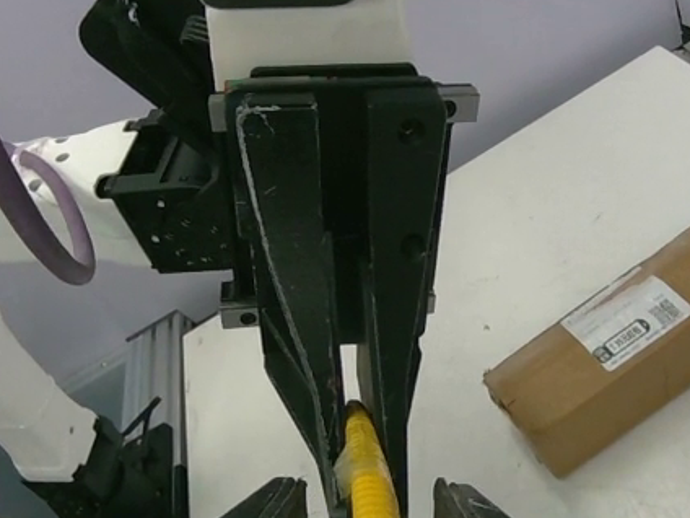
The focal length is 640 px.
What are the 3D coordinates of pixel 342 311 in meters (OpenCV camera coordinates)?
(-0.001, 0.016, 0.193)

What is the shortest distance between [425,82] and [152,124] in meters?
0.188

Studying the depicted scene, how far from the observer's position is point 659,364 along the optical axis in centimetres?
44.0

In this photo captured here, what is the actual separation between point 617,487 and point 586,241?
0.246m

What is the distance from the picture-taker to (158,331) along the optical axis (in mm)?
881

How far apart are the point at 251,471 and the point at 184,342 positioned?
0.257 m

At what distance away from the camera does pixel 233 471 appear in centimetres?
65.6

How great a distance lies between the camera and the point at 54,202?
0.312m

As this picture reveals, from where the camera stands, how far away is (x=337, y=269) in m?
0.189

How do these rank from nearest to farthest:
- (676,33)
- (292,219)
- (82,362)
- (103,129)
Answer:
1. (292,219)
2. (103,129)
3. (676,33)
4. (82,362)

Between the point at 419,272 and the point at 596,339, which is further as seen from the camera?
the point at 596,339

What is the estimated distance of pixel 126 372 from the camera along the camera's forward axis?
86.8 centimetres

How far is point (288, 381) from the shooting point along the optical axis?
0.197 m

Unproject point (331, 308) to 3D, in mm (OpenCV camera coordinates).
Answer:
(-4, 14, 177)

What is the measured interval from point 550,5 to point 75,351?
75.5 cm

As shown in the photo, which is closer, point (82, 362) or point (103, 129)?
point (103, 129)

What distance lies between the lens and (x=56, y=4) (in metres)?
0.633

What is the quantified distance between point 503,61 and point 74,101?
0.483 meters

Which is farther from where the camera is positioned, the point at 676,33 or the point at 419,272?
the point at 676,33

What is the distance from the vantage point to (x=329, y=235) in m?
0.179

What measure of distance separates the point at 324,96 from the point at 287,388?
8.8cm

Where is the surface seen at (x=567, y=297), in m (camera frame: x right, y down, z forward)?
(0.205, 0.035, 0.583)

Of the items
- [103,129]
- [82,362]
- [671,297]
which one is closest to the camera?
[103,129]
